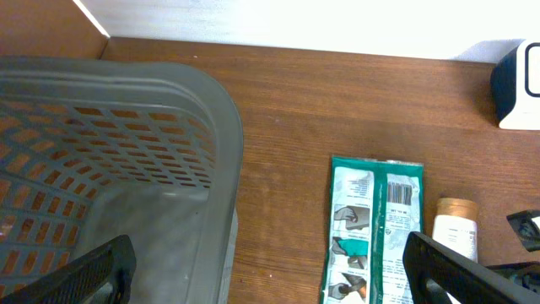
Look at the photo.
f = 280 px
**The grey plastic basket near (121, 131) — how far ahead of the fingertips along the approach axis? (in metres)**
0.177 m

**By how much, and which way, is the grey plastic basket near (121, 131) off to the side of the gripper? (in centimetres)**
Left by 14.6 cm

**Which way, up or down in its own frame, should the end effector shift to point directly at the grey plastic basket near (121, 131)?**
Down

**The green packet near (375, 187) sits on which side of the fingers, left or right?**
Right

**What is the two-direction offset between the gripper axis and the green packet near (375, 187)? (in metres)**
Right by 0.162 m, then down by 0.162 m

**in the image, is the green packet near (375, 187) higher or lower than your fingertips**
Higher

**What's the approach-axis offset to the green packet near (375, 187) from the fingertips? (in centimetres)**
28.7 cm

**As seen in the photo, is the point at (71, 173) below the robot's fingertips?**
No

